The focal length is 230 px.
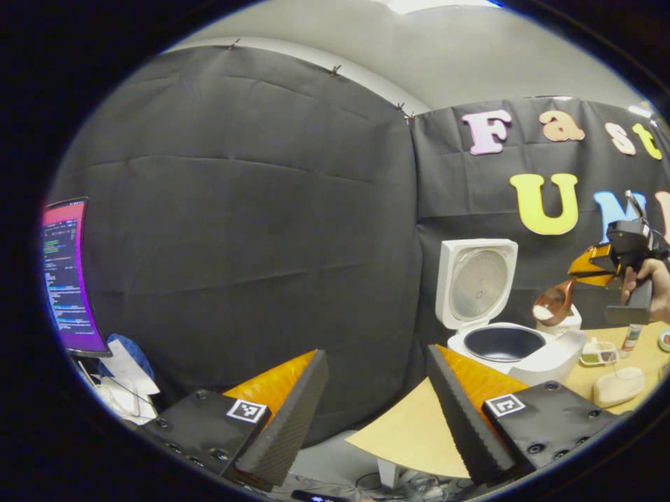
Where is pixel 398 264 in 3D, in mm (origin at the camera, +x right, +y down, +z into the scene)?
(306, 76, 1049)

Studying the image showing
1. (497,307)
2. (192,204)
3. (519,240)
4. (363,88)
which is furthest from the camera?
(363,88)

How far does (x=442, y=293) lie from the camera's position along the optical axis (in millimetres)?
467

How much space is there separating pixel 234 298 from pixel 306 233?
0.35 meters

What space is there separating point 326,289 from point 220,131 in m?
0.76

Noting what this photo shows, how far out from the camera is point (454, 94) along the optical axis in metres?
2.01

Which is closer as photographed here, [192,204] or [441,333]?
[192,204]

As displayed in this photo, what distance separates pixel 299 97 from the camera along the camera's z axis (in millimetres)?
732

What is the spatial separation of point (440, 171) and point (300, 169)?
29.66 inches

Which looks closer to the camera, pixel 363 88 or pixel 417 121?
pixel 363 88

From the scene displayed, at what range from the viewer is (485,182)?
2.791 ft

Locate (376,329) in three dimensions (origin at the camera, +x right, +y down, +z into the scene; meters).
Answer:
(0.184, 0.416, 0.963)

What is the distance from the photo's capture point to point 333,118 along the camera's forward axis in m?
0.84

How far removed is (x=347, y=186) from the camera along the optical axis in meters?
0.89

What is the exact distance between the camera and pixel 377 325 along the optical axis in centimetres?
97.0

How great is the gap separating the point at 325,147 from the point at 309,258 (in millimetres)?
513

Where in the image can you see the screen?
[64,275]

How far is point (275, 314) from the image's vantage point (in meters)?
0.71
